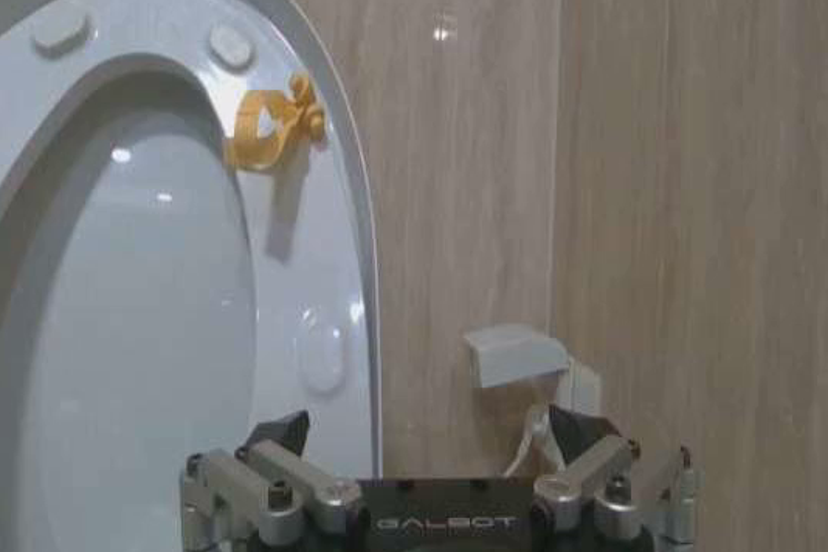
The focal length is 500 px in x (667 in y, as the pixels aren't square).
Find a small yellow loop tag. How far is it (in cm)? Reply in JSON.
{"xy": [300, 117], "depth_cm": 36.3}
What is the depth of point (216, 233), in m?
0.412
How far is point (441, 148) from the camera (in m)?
0.701
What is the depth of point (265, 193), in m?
0.377
